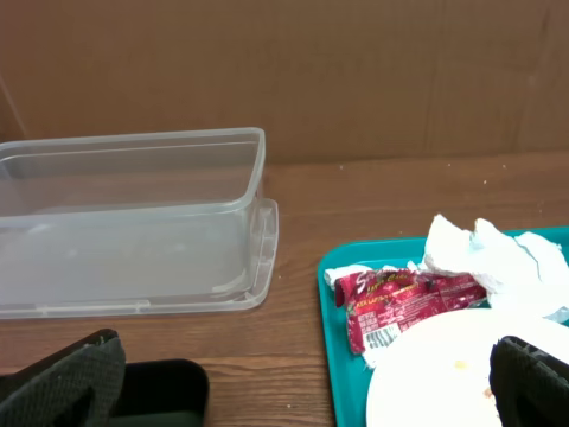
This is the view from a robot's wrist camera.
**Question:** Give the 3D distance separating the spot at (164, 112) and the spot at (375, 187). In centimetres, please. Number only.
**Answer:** 33.9

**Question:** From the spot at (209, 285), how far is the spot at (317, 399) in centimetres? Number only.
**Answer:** 13.9

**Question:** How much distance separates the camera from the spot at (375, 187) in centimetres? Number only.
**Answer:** 52.6

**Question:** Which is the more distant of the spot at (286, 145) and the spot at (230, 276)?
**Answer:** spot at (286, 145)

